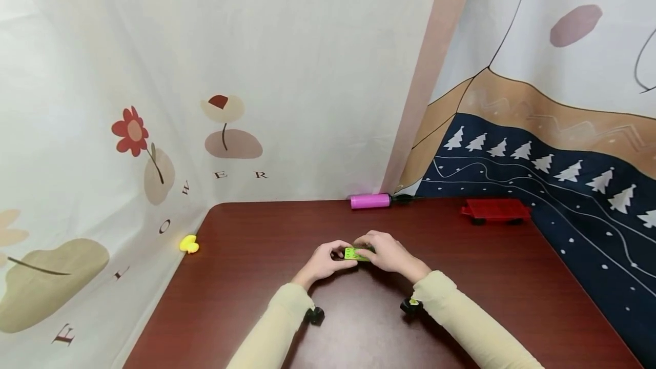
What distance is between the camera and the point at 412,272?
486mm

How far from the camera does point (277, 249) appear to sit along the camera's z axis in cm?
67.3

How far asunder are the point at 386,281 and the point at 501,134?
0.492 m

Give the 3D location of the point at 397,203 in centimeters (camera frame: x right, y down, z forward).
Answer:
(19.2, 6.9, 77.1)

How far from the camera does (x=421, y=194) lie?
30.68 inches

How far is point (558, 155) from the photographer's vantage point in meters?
0.558

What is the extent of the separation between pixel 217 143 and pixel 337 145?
31.0 centimetres

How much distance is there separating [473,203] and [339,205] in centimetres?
40.4

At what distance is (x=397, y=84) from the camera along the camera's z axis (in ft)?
1.630

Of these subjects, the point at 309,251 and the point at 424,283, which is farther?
the point at 309,251

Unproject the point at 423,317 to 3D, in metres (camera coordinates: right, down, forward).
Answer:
(0.186, 0.322, 0.525)

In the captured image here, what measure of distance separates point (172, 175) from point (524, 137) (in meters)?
0.873

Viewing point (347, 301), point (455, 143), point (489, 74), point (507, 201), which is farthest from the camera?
point (507, 201)

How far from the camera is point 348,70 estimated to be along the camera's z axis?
0.481 meters

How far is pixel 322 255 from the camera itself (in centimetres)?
58.1

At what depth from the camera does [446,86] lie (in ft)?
1.713

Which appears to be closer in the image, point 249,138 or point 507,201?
point 249,138

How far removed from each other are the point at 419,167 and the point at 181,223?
67.3 centimetres

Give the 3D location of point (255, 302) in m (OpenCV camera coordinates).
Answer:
(-0.196, 0.313, 0.576)

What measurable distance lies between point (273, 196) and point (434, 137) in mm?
520

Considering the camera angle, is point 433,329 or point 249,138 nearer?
point 433,329

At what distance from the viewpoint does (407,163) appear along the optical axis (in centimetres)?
68.0

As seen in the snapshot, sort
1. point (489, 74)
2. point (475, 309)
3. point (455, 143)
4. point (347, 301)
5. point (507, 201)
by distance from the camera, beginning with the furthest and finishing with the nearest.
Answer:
point (507, 201)
point (455, 143)
point (347, 301)
point (489, 74)
point (475, 309)
